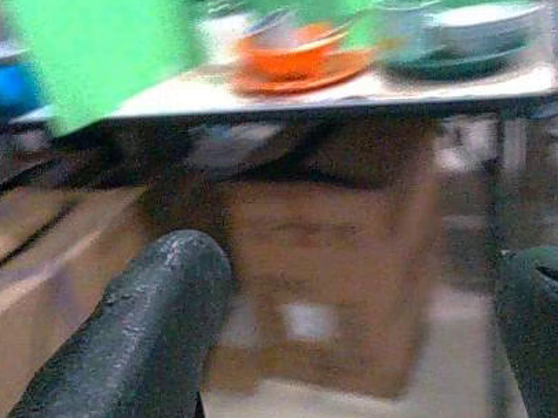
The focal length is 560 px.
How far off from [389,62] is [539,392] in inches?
29.43

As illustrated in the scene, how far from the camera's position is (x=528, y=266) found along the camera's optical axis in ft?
0.288

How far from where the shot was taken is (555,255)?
87mm

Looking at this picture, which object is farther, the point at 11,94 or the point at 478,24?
the point at 11,94

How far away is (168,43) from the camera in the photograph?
1.002m

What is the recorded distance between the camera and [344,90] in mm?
791

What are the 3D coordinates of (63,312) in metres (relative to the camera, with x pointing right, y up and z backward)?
(-0.321, -0.157, -0.865)

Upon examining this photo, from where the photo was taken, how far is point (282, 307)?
107.9cm

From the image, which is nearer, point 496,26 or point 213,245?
point 213,245

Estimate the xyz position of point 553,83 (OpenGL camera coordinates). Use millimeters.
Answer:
(337, 155, -676)

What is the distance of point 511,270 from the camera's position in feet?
0.308

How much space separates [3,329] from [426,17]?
27.89 inches

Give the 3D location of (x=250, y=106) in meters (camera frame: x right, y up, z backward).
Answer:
(-0.039, 0.143, -0.802)

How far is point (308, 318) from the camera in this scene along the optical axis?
3.490 ft

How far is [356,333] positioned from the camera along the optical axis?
1.030 m

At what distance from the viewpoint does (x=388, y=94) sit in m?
0.741

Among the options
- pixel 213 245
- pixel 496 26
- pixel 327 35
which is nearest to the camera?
pixel 213 245

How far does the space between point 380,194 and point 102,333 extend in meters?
0.845

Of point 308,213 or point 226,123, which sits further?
point 308,213

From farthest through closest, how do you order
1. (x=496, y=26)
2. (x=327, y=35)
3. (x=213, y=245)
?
(x=327, y=35) > (x=496, y=26) > (x=213, y=245)

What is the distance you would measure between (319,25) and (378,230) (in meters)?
0.352

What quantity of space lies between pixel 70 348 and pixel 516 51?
811mm

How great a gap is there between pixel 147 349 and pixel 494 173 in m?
0.762
